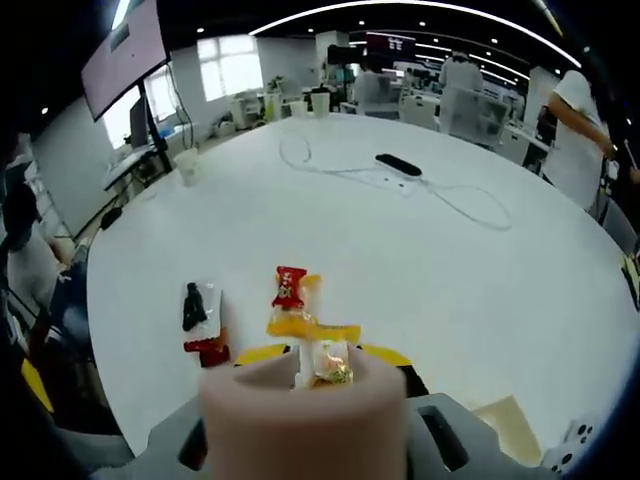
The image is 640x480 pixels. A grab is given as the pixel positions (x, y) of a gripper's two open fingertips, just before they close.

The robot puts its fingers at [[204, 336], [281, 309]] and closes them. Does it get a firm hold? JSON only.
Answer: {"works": false, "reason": "finger_hits_object"}

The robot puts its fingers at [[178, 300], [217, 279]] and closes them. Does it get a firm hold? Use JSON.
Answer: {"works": false, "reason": "slips"}

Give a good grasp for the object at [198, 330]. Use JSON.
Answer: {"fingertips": [[177, 327], [244, 305]]}

